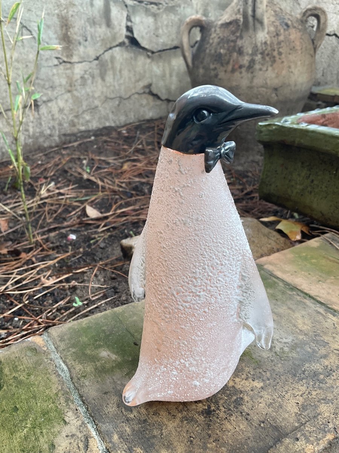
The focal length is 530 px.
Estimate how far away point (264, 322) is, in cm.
46.8
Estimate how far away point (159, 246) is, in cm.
44.2
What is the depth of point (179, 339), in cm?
45.4
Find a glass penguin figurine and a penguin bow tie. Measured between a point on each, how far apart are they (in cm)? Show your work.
Glass penguin figurine: at (194, 259), depth ≈ 43.2 cm
Penguin bow tie: at (219, 154), depth ≈ 41.7 cm
Difference in the image plane ≈ 8.5 cm
Depth difference = 43.2 - 41.7 = 1.5 cm
Distance = √(difference in the image plane² + depth difference²) = √(8.5² + 1.5²) = 8.6 cm
